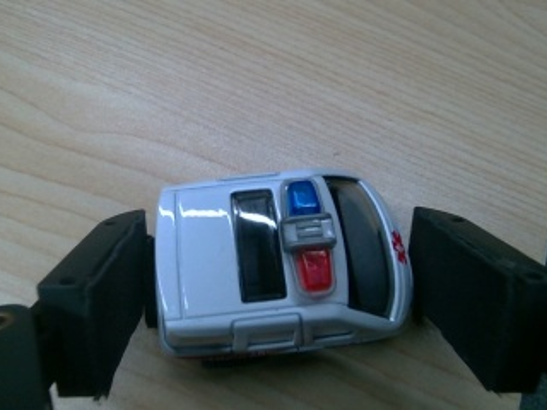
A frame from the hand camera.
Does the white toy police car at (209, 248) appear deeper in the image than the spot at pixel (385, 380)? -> No
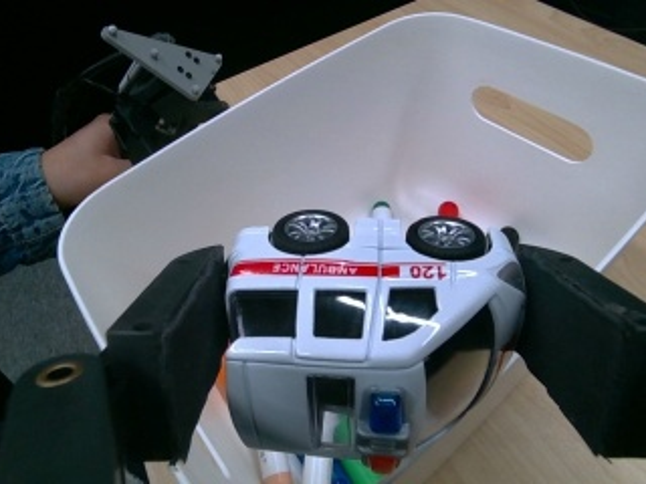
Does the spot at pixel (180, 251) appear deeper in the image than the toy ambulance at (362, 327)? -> Yes
